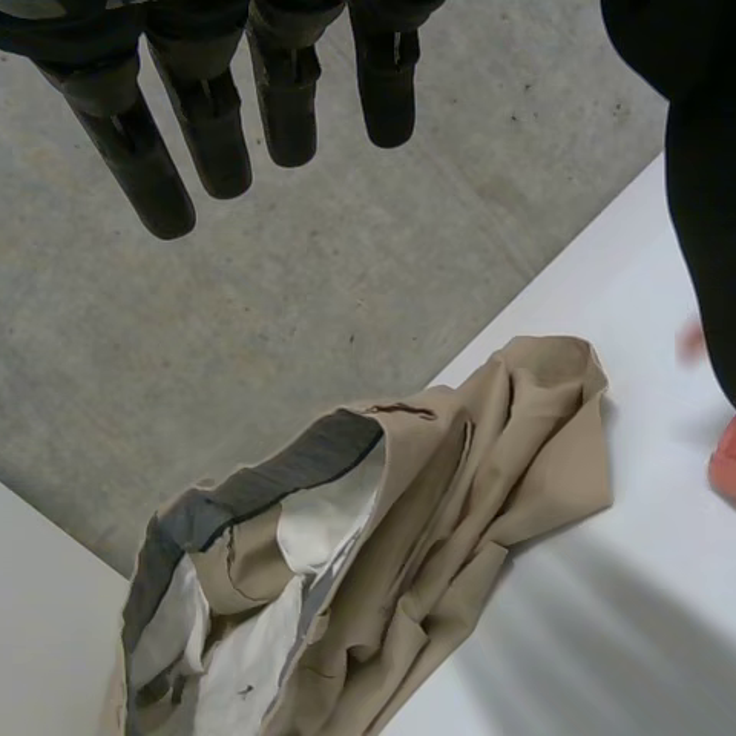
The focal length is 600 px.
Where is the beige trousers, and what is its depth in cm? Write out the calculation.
Position in the image: (497, 477)
Endpoints: (298, 436), (429, 677)
Size in the image = sqrt((429 - 298)^2 + (677 - 436)^2) = 274 px
True size: about 14.9 cm
Depth = focal length * true size / size in the image = 600 * 14.9 / 274 = 32.6 cm
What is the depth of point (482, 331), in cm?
71.4
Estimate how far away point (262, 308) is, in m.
0.651
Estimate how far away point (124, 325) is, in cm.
62.0
